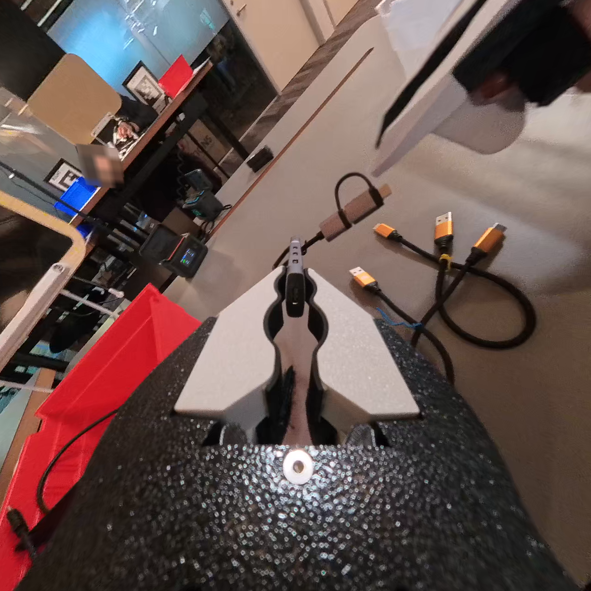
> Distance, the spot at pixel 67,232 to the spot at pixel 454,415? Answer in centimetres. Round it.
54 cm.
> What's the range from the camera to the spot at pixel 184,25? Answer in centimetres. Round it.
280 cm.
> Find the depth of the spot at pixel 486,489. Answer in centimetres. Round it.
5 cm.
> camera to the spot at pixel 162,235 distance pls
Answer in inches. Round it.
19 in.
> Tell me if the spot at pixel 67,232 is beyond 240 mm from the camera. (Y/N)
Y.
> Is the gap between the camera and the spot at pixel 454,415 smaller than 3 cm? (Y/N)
N.
